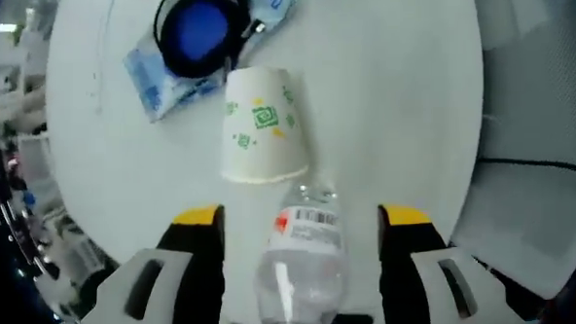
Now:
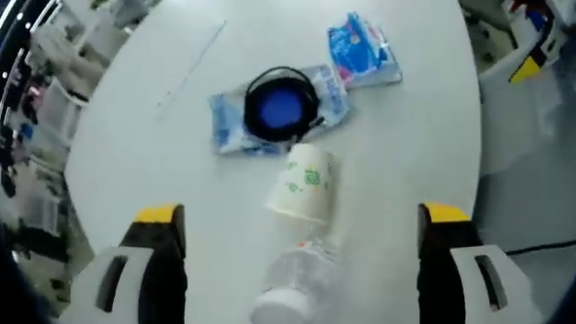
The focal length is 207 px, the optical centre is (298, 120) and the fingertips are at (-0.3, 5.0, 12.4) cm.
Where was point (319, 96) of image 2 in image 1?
out of view
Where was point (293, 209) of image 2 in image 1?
[255, 173]
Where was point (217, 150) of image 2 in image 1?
[154, 116]
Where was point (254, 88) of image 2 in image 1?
[163, 19]
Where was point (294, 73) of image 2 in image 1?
out of view
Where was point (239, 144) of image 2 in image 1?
[172, 97]
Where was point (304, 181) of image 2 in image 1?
[255, 126]
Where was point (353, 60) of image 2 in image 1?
out of view
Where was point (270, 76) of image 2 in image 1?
out of view
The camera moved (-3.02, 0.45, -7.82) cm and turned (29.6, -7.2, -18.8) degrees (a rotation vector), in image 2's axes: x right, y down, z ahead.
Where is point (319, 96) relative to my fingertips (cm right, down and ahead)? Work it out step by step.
Same point in image 1: out of view, so can't triangulate
Depth: about 29.5 cm
Right of the camera = (x - centre x) * depth / focal length = (319 - 298) * 29.5 / 207 = 3.0 cm
Down from the camera = (y - centre y) * depth / focal length = (96 - 120) * 29.5 / 207 = -3.4 cm
Offset = (right, down, depth) - fingertips = (3.0, -3.4, 29.5) - (-0.3, 5.0, 12.4) = (3.3, -8.4, 17.1) cm
Between the fingers? no
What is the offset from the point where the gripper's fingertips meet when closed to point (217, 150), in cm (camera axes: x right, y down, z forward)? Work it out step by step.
Same point in image 1: (154, 116)
Lens distortion: too large to triangulate
Depth: about 28.4 cm
Right of the camera: about -11.9 cm
Down from the camera: about 4.4 cm
Offset = (right, down, depth) - fingertips = (-11.9, 4.4, 28.4) - (-0.3, 5.0, 12.4) = (-11.6, -0.6, 16.0) cm
Between the fingers? no
